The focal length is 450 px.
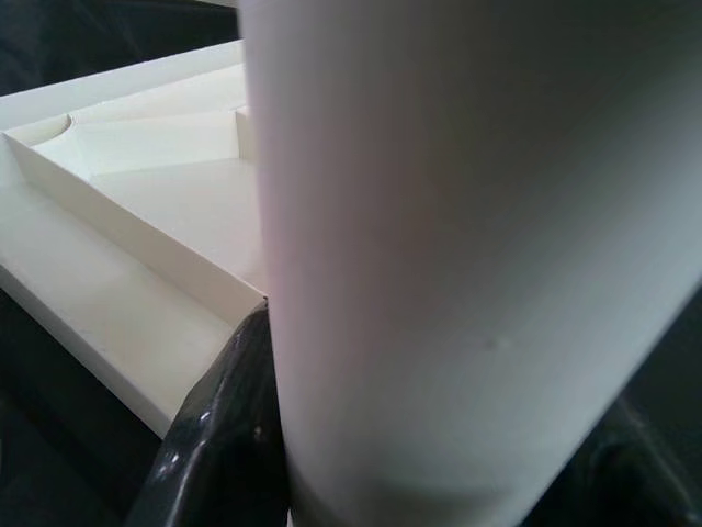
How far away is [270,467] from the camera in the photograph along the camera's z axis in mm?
60

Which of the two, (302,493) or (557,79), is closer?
(557,79)

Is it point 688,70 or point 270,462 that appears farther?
point 270,462

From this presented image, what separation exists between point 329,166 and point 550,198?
23 millimetres

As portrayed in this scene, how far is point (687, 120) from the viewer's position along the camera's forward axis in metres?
0.04

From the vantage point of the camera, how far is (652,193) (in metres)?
0.04

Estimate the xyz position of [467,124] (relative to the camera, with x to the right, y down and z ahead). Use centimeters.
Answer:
(1.1, -1.2, 4.1)

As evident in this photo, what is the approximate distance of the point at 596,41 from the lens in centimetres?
3.7

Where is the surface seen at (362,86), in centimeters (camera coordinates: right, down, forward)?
(0.1, -1.7, 4.4)

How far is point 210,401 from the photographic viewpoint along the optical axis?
0.195 feet

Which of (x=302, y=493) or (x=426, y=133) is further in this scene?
(x=302, y=493)

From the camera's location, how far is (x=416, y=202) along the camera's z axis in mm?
46

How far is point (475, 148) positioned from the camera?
0.04 metres

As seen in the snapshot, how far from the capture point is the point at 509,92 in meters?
0.04

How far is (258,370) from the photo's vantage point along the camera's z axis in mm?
63

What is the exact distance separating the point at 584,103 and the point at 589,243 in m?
0.01

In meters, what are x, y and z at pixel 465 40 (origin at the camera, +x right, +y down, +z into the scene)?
(0.010, -0.018, 0.037)

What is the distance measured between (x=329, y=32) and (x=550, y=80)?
2.1 centimetres

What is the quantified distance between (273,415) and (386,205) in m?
0.03

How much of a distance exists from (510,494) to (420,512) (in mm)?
12

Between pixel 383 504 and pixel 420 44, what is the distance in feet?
0.17
